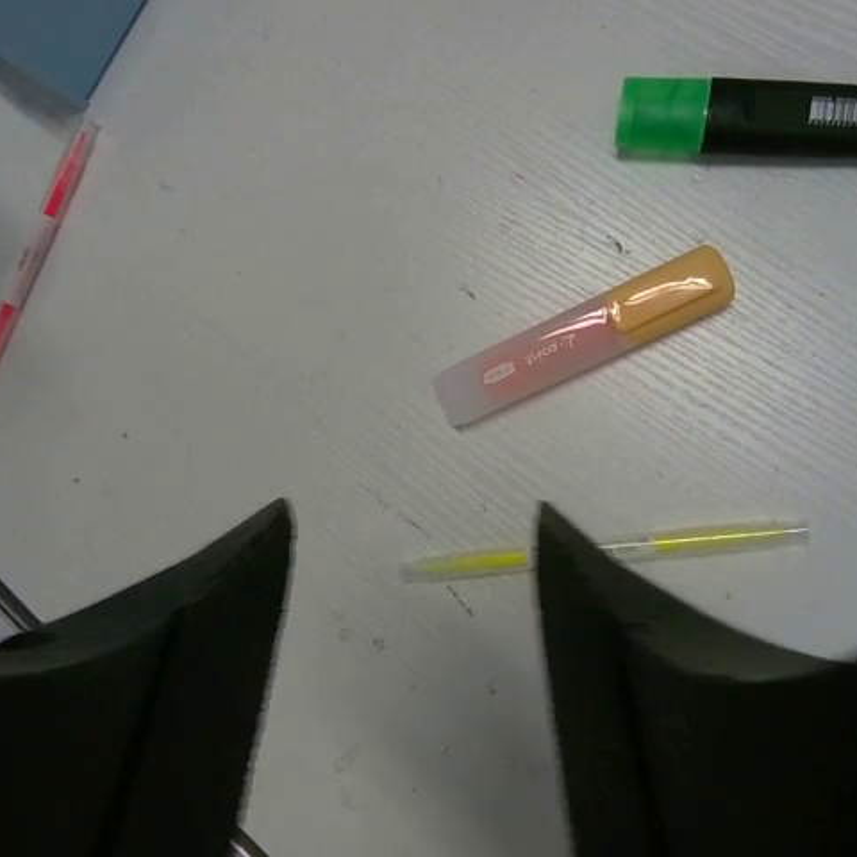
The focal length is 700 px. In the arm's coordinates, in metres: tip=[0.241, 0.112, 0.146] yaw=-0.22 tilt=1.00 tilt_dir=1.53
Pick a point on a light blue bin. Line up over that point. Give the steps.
Light blue bin: pixel (61, 43)
Where the gripper would land: (518, 509)
Offset right in the image ≈ -0.208 m
Offset up in the image ≈ 0.213 m
Image right, in the arm's axes = (cos(yaw), sin(yaw)) = (cos(-0.22), sin(-0.22)) = (0.976, -0.218)
Image up, in the arm's axes = (-sin(yaw), cos(yaw)) = (0.218, 0.976)
Move = offset right × image right + offset up × image up = -0.208 × (0.976, -0.218) + 0.213 × (0.218, 0.976) = (-0.157, 0.253) m
Target = tip + move = (0.241, 0.112) + (-0.157, 0.253) = (0.084, 0.365) m
Distance to move = √((-0.157)² + 0.253²) = 0.298 m
Lined up before moving (within 0.02 m)? 0.298 ≥ 0.02, so no
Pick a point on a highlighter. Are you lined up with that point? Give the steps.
Highlighter: pixel (684, 290)
Where the gripper would land: (518, 509)
Offset right in the image ≈ 0.064 m
Offset up in the image ≈ 0.080 m
Image right, in the arm's axes = (cos(yaw), sin(yaw)) = (cos(-0.22), sin(-0.22)) = (0.976, -0.218)
Image up, in the arm's axes = (-sin(yaw), cos(yaw)) = (0.218, 0.976)
Move = offset right × image right + offset up × image up = 0.064 × (0.976, -0.218) + 0.080 × (0.218, 0.976) = (0.080, 0.064) m
Target = tip + move = (0.241, 0.112) + (0.080, 0.064) = (0.321, 0.176) m
Distance to move = √(0.080² + 0.064²) = 0.102 m
Lined up (within 0.02 m)? 0.102 ≥ 0.02, so no
